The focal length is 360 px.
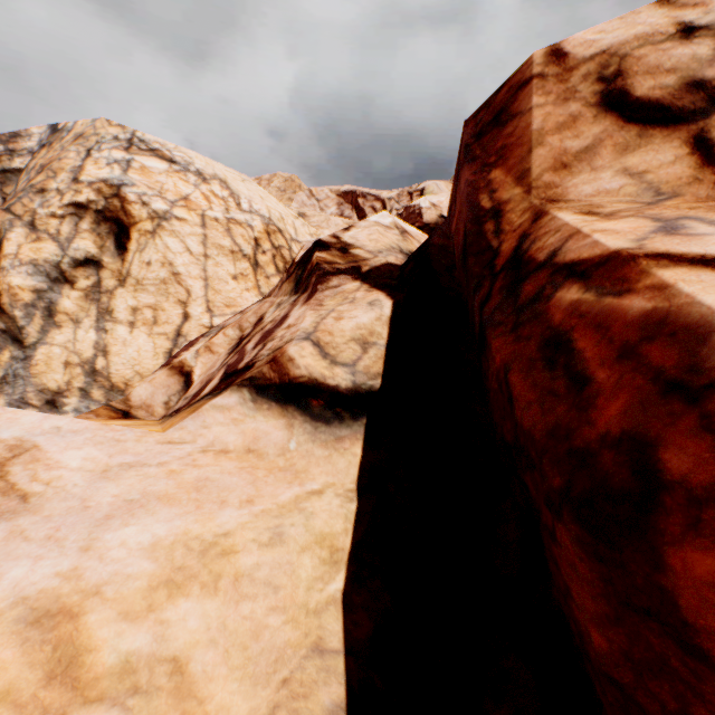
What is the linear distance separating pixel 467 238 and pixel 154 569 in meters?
4.03

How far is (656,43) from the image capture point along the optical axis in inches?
131

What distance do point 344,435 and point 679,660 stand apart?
9.71 ft

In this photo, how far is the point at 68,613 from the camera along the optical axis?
6.91ft

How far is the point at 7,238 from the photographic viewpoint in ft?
37.0

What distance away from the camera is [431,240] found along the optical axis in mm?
5621

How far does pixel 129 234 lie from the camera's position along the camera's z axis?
12672mm

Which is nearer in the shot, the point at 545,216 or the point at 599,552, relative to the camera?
the point at 599,552

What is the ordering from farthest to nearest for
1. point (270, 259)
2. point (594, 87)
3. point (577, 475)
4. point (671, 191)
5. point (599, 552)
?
point (270, 259)
point (594, 87)
point (671, 191)
point (577, 475)
point (599, 552)

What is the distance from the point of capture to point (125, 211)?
42.0 ft

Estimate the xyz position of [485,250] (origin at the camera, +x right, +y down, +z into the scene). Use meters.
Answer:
(1.30, -1.09, 3.64)

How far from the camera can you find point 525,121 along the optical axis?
377cm

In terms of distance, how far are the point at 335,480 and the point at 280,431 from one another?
82 centimetres

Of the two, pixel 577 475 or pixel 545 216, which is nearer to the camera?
pixel 577 475

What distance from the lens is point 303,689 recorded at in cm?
233

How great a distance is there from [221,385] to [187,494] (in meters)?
1.67

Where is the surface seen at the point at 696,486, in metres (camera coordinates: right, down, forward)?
(1.29, 0.49, 1.37)

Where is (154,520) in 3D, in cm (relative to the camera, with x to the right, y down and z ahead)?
(-157, 126, 277)

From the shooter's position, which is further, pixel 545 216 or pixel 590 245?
pixel 545 216

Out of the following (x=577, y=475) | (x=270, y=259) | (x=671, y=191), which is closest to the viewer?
(x=577, y=475)

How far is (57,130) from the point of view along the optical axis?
15422 mm

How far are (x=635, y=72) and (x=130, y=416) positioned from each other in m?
7.77

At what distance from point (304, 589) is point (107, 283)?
13.2 metres
